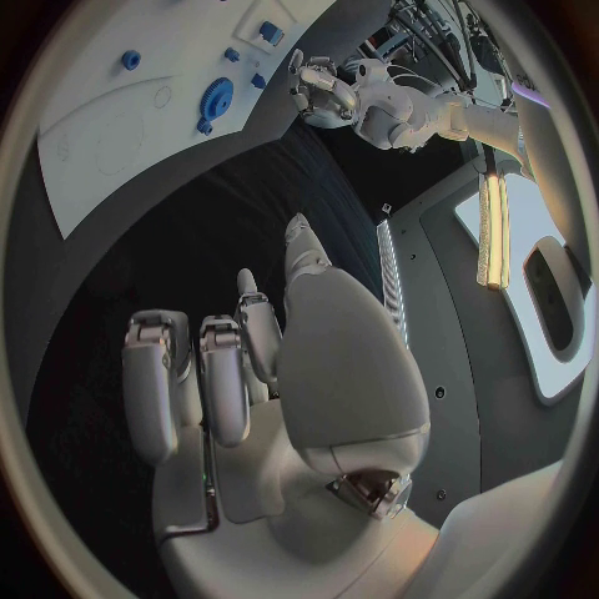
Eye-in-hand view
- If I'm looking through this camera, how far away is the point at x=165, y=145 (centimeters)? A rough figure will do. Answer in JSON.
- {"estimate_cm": 16}
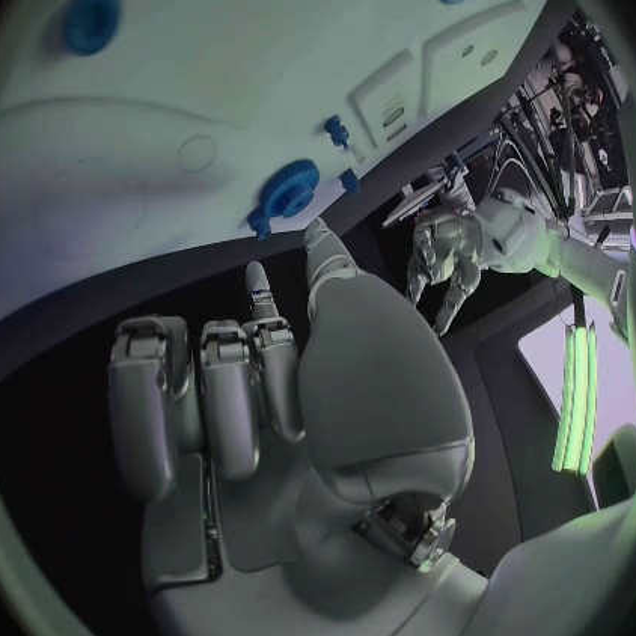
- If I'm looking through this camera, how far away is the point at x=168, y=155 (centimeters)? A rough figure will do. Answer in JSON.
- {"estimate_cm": 7}
